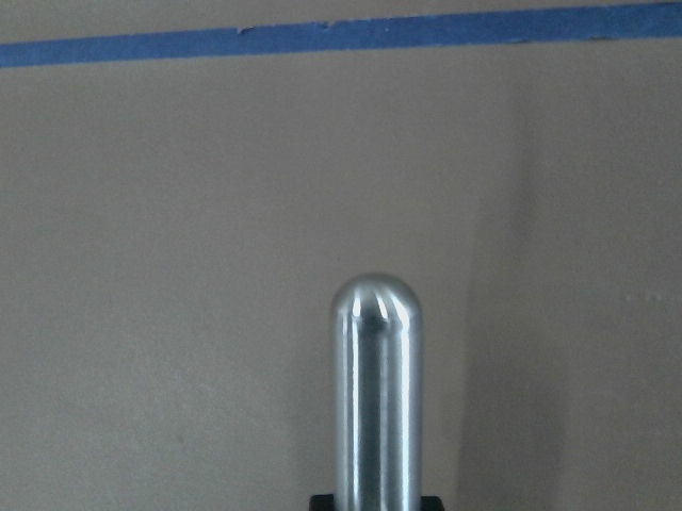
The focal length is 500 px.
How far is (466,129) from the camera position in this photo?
0.164 metres

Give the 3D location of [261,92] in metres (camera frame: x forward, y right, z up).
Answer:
(0.183, -0.029, 0.061)

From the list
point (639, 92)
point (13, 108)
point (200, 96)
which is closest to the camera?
point (639, 92)

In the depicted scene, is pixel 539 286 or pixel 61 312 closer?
pixel 539 286

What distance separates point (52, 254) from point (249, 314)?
0.323 feet

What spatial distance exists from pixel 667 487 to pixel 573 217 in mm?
94

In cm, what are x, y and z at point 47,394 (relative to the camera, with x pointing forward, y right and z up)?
(23.3, -13.9, -6.4)

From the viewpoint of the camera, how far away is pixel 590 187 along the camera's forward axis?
156 millimetres

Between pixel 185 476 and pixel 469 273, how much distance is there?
5.92 inches

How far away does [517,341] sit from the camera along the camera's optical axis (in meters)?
0.168

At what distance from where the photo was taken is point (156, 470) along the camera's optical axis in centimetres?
22.0

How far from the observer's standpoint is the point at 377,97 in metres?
0.171

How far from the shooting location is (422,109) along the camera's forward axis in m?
0.167

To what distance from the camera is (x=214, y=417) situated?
0.207 m

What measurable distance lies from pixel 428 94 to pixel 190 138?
0.093 metres

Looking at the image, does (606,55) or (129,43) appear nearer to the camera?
(606,55)

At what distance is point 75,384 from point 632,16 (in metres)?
0.259

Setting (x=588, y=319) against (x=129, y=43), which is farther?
(x=129, y=43)

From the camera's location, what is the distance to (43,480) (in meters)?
0.242

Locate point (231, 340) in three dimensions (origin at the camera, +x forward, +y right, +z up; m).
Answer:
(0.200, -0.044, -0.033)

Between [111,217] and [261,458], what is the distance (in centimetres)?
11.8

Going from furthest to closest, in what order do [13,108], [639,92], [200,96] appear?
[13,108]
[200,96]
[639,92]

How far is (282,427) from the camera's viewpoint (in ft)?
0.650
